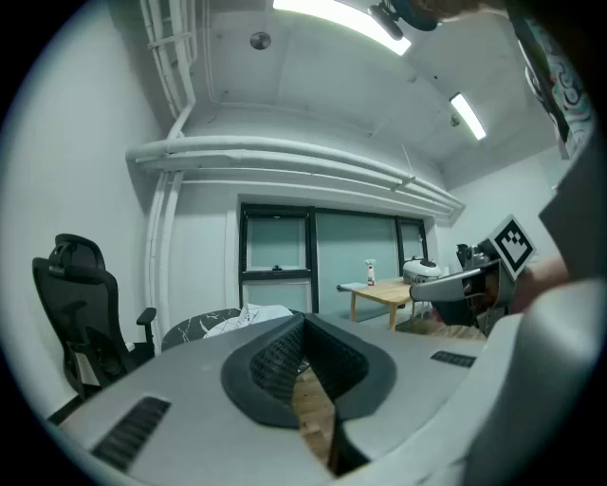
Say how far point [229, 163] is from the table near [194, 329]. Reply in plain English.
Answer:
Straight line: 1.32 m.
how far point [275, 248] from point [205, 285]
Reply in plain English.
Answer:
Best guess: 0.90 m.
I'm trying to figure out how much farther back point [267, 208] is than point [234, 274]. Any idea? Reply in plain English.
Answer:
By about 0.43 m.
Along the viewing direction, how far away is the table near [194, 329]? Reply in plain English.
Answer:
The table near [194, 329] sits about 0.55 m away.
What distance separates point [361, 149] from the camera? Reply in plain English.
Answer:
Maybe 1.94 m.
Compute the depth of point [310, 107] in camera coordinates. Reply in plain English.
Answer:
About 1.65 m from the camera.
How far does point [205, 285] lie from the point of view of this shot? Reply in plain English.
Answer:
Its depth is about 1.19 m.
